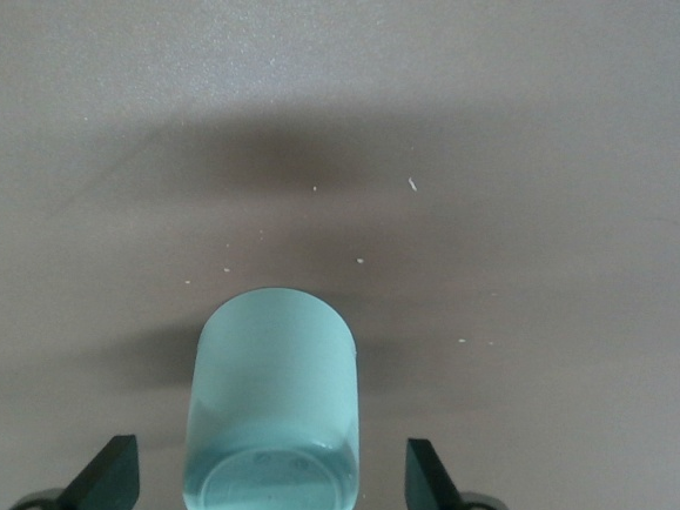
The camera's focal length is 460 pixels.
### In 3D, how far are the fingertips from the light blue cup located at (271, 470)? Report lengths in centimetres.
3.0 cm.

